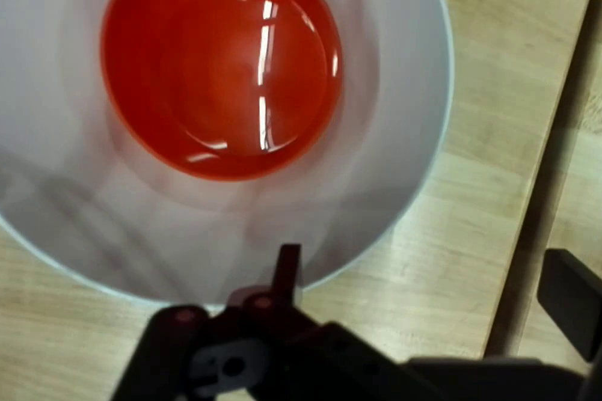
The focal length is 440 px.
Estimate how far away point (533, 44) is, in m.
0.26
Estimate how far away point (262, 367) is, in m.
0.12
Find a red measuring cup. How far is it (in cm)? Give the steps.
Position in the image: (222, 90)
Opposite edges: (107, 90), (341, 90)
Span in pixels = 341 - 107 = 234 px
Real span ≈ 11.0 cm
Distance from the camera = focal length × real span / span in pixels = 440 × 11.0 / 234 = 20.7 cm
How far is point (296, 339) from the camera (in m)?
0.09
